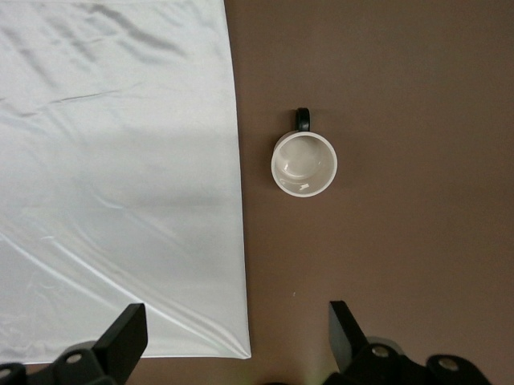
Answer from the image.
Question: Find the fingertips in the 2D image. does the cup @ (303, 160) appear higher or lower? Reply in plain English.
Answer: In the 2D image, the cup @ (303, 160) appears higher than the fingertips.

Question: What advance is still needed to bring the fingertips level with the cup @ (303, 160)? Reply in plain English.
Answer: 37.3 centimeters or so.

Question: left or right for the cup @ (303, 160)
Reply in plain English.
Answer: right

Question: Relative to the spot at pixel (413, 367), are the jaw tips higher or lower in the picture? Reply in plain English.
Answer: In the picture, the jaw tips appear higher than the spot at pixel (413, 367).

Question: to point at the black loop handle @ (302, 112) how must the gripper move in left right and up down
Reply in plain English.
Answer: The move is 7.8 centimeters right and 14.5 centimeters up.

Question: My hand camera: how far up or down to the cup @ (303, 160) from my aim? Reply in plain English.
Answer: Jog 7.3 centimeters up.

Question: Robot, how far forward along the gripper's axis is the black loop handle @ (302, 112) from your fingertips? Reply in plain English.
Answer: 31.6 centimeters.

